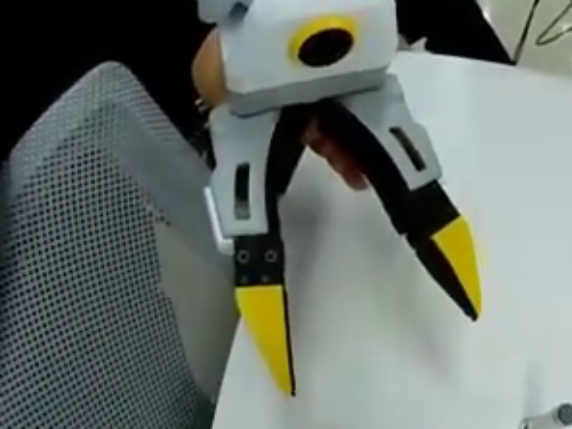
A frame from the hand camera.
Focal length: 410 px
<question>how far between the spot at (111,99) and the spot at (540,155)
Report lengths in centimeters. Roughly is fine.</question>
<answer>around 34 centimetres</answer>
<question>Depth-wise, the spot at (331,155) or the spot at (420,167): which comes first?</question>
<answer>the spot at (420,167)</answer>
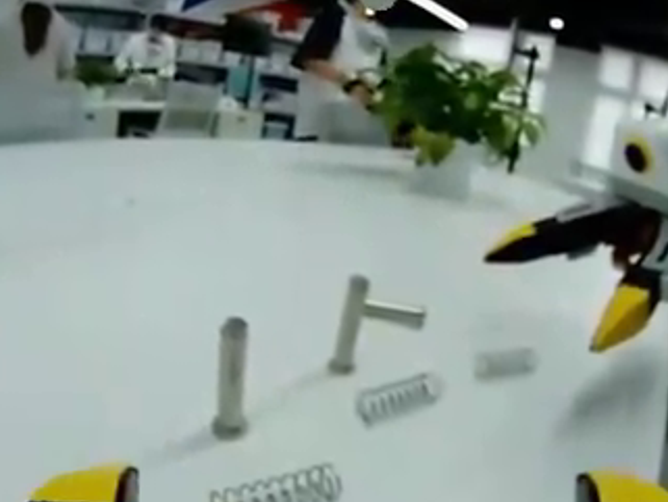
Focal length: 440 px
<question>how far between the spot at (140,69) and the spot at (465,21)
Report lengths in centimeters. Roughly is fine.</question>
<answer>around 345 centimetres</answer>
<question>Depth-wise, the spot at (465,21) or the spot at (140,69): which comes first?</question>
<answer>the spot at (140,69)</answer>
